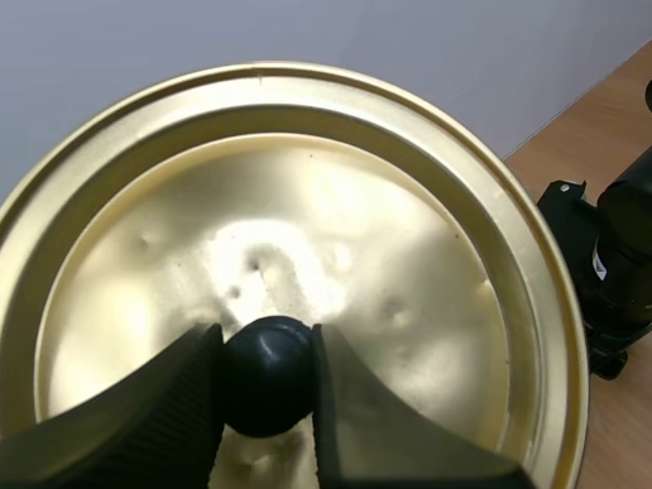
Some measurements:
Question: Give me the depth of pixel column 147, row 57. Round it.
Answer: 34 cm.

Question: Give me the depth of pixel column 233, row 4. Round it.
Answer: 35 cm.

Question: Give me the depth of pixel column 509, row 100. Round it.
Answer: 60 cm.

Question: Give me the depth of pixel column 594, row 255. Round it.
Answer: 36 cm.

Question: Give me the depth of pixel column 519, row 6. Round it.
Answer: 52 cm.

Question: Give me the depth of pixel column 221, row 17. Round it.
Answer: 35 cm.

